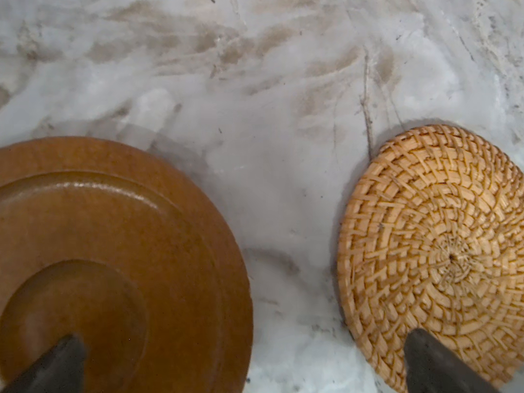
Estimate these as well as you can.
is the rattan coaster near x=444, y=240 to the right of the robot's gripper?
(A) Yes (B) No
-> (A)
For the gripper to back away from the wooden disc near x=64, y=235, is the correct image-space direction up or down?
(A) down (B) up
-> (A)
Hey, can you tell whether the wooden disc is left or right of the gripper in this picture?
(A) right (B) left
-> (B)
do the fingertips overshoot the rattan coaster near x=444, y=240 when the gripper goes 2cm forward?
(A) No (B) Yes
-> (A)
